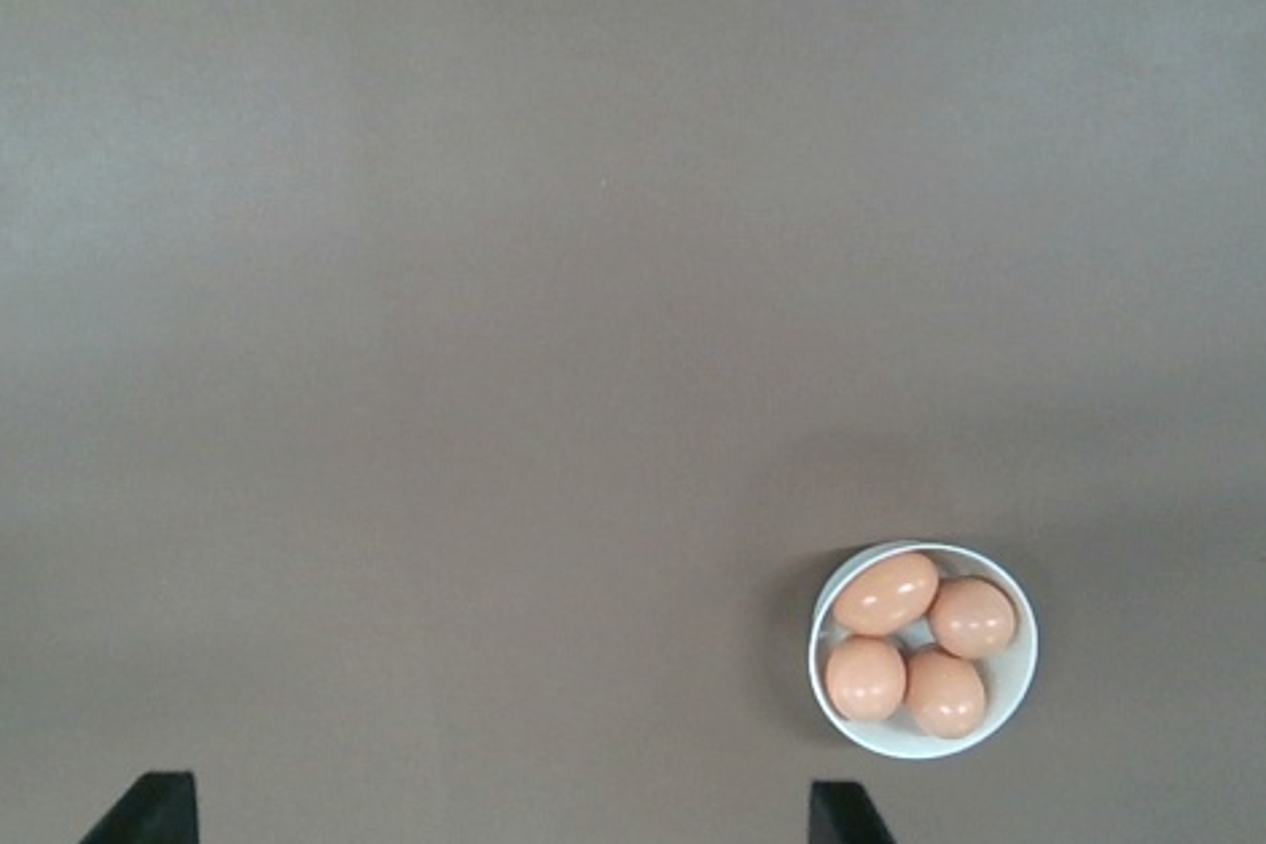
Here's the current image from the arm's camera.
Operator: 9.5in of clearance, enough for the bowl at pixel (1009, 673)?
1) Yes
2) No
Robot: 1)
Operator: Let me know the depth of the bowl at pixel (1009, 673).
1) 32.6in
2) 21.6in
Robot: 2)
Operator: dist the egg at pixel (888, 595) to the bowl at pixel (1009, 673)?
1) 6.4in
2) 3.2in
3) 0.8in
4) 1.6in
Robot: 2)
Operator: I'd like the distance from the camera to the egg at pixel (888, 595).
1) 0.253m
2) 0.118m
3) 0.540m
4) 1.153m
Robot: 3)
